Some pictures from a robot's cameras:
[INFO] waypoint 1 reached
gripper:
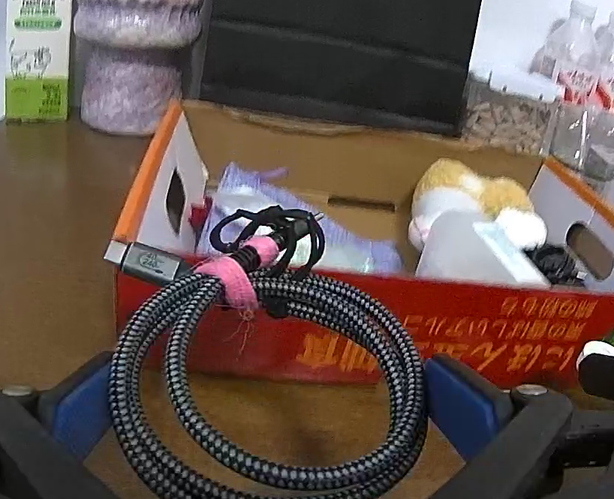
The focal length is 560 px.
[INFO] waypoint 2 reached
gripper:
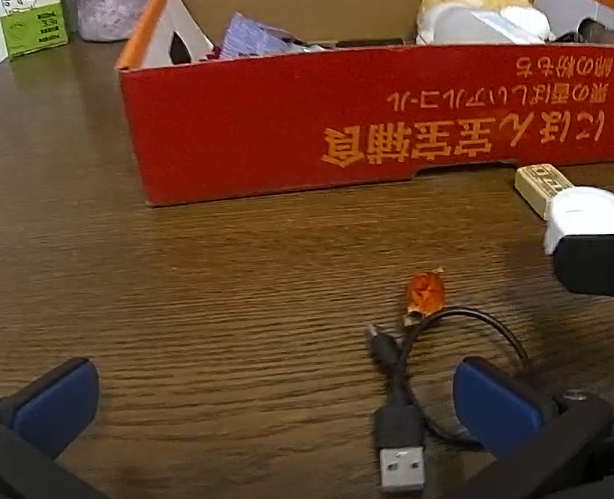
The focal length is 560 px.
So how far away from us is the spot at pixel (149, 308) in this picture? 21.4 centimeters
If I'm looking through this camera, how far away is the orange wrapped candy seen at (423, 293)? 19.4 centimeters
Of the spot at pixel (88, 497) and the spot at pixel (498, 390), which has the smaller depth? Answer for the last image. the spot at pixel (88, 497)
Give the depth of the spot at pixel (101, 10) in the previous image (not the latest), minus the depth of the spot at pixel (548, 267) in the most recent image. 25.6 centimeters
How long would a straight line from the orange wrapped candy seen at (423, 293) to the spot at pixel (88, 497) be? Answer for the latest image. 14.8 centimeters
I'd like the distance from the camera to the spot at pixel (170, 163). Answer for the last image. 25.4 centimeters
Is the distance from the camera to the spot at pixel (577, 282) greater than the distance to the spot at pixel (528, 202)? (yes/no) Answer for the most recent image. no
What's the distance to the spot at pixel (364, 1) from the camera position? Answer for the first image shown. 49.5 centimeters
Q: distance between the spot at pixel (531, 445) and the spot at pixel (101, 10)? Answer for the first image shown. 52.7 centimeters
